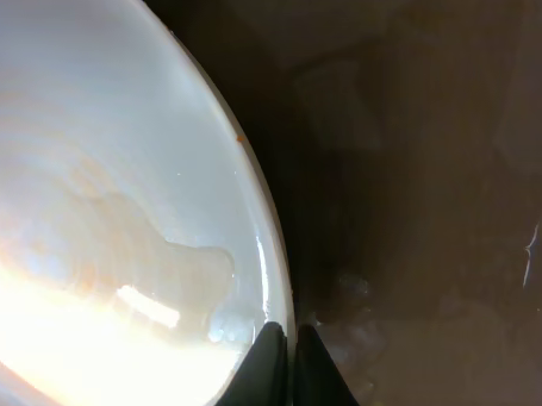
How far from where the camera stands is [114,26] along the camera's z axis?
96mm

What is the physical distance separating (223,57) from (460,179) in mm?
62

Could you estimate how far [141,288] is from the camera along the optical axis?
122 millimetres

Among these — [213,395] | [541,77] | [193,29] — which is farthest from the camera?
[213,395]

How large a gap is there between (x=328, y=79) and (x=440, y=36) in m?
0.03

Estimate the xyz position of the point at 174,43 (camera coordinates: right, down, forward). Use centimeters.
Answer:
(-2.3, -3.8, 9.4)

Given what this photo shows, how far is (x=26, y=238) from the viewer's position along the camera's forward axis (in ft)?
0.43

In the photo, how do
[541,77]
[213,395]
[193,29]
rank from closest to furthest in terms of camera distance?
[541,77], [193,29], [213,395]

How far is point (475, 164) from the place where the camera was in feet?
0.27

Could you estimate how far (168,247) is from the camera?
0.11m

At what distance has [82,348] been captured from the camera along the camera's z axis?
13.8cm

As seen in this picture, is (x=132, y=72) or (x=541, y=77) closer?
(x=541, y=77)

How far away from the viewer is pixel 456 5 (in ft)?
0.24

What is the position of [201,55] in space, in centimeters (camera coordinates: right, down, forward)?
(-1.7, -3.6, 9.4)

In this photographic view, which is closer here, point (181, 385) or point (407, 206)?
point (407, 206)

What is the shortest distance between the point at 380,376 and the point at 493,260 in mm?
46

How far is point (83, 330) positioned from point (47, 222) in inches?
1.56

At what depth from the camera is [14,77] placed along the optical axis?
0.373 feet

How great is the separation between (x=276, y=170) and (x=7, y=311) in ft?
0.39

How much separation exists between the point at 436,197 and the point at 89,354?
0.12 m

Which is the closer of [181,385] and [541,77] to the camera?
[541,77]

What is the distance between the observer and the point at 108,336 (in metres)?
0.13

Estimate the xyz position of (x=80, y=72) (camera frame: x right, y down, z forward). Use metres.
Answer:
(-0.051, -0.035, 0.106)
